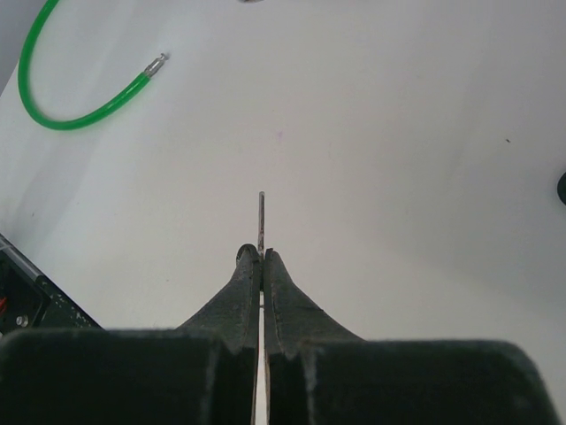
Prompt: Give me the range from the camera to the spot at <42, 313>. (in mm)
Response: Roughly 430 millimeters.

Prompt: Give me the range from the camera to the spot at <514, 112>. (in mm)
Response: Roughly 283 millimeters.

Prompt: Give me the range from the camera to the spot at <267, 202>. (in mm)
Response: Roughly 349 millimeters.

